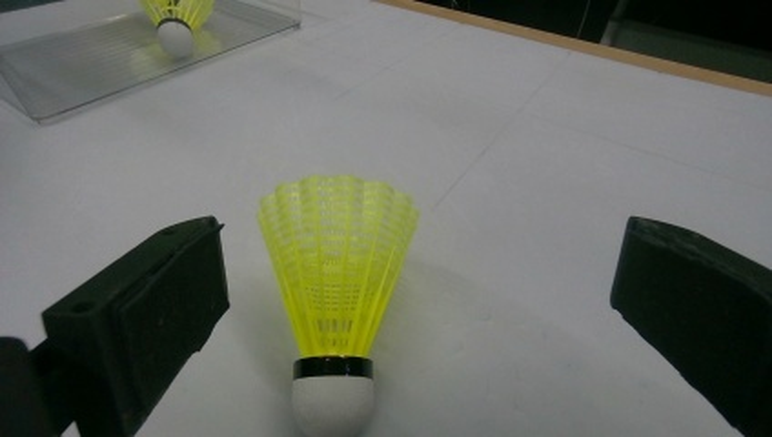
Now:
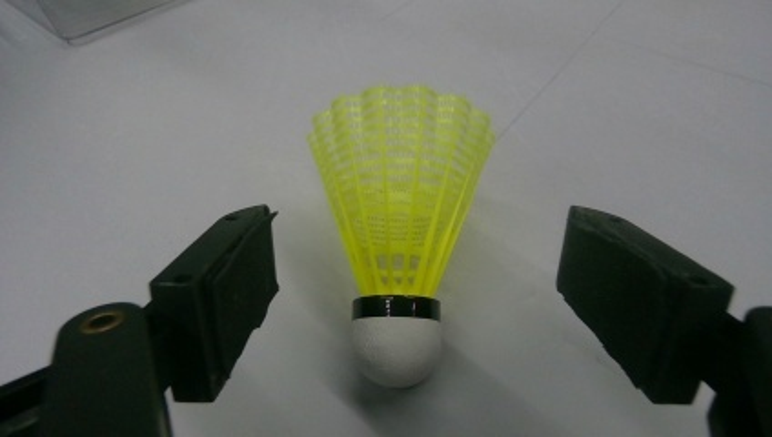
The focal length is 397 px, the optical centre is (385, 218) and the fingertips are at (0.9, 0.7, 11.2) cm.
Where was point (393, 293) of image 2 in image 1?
[329, 353]
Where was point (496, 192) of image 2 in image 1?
[431, 256]
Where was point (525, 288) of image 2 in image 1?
[454, 344]
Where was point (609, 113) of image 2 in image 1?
[532, 183]
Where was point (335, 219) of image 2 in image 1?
[280, 288]
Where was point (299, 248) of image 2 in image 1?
[251, 313]
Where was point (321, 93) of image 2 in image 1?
[278, 167]
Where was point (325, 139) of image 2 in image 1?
[270, 218]
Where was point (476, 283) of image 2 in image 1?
[411, 341]
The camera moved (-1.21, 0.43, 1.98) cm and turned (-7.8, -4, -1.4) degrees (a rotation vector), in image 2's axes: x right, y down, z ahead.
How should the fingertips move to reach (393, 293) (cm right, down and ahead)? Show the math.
Same point in image 1: (329, 353)
Lens distortion: small
Corrected for the turn = (329, 353) rotated by (7.8, 4, 1.4) degrees = (356, 293)
Parallax in x = 356 − 393 = -37 px
Pixels from centre = 356 − 385 = -29 px
Depth = (focal length × move right − pixels from centre × move ahead) ÷ parallax = (397 × (-1.21) − (-29) × 1.98) ÷ (-37) = (-480.37 − (-57.42)) ÷ (-37) = -422.95 ÷ (-37) = 11.4 cm
Right of the camera = (x − centre x) × depth ÷ focal length = (393 − 385) × 11.4 ÷ 397 = 0.2 cm
Down from the camera = (y − centre y) × depth ÷ focal length = (293 − 218) × 11.4 ÷ 397 = 2.2 cm
Offset = (right, down, depth) − fingertips = (0.2, 2.2, 11.4) − (0.9, 0.7, 11.2) = (-0.7, 1.5, 0.2) cm
Would the fingertips close on that exact spot? maybe
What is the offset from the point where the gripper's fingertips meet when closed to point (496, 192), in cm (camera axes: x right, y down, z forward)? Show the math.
Same point in image 1: (431, 256)
Lens distortion: small
Corrected for the turn = (431, 256) rotated by (7.8, 4, 1.4) degrees = (459, 203)
Parallax in x = 459 − 496 = -37 px
Pixels from centre = 459 − 385 = 74 px
Depth = (focal length × move right − pixels from centre × move ahead) ÷ parallax = (397 × (-1.21) − 74 × 1.98) ÷ (-37) = (-480.37 − 146.52) ÷ (-37) = -626.89 ÷ (-37) = 16.9 cm
Right of the camera = (x − centre x) × depth ÷ focal length = (496 − 385) × 16.9 ÷ 397 = 4.7 cm
Down from the camera = (y − centre y) × depth ÷ focal length = (192 − 218) × 16.9 ÷ 397 = -1.1 cm
Offset = (right, down, depth) − fingertips = (4.7, -1.1, 16.9) − (0.9, 0.7, 11.2) = (3.8, -1.8, 5.7) cm
Would the fingertips close on that exact spot? no
